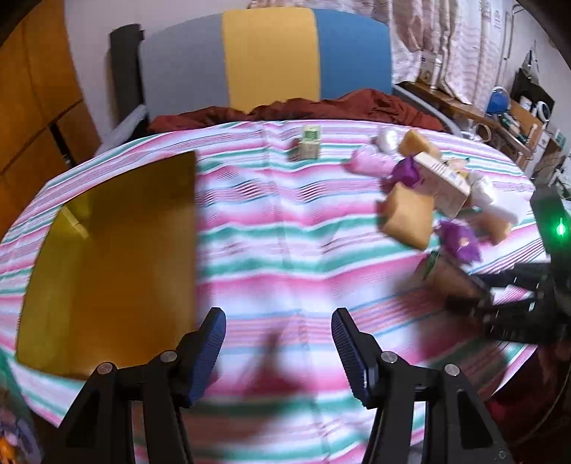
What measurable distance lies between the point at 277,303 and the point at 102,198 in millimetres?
310

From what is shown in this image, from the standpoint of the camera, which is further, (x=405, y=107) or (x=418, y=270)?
(x=405, y=107)

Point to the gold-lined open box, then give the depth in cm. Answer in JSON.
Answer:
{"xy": [111, 258], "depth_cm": 23.2}

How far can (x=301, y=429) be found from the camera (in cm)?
12.1

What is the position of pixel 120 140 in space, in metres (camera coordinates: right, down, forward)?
(-0.539, -0.320, 0.570)

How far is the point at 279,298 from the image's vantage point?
0.192m

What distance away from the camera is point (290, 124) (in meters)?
0.434

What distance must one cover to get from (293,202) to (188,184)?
153 millimetres

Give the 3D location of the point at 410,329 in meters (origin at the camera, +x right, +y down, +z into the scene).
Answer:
(0.115, 0.086, 0.172)

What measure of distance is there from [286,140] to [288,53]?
638mm

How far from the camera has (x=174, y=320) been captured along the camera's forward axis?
18.5 centimetres

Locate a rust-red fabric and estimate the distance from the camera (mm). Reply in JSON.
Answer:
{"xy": [319, 107], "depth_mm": 461}

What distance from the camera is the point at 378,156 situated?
0.296 meters

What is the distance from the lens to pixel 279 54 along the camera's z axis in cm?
71.2

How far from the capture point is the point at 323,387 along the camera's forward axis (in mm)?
143

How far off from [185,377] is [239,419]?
0.111 meters

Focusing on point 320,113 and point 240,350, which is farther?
point 320,113

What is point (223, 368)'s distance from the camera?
15.4 cm

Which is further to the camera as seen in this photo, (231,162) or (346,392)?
(231,162)
